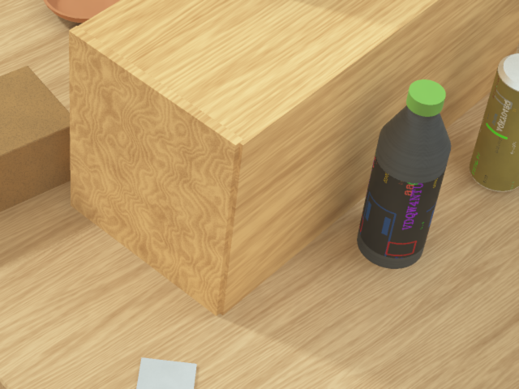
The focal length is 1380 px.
**Question:** Tell me the distance between the camera and the point at [333, 153]. Answer in feet.
**Answer:** 3.8

**Question:** is the point at [317, 219] closer than 3 ft to the camera
Write 1 for yes and 0 for no.
**Answer:** 0

**Question:** Camera distance of the bottle at [405, 180]? Answer in feet.
**Answer:** 3.8

**Question:** I want to know how far the point at [337, 221] is from the camera. Answer in feet.
**Answer:** 4.1

**Question:** How far does the point at [453, 80] lie from the point of view of this shot? Answer in feet.
**Answer:** 4.3

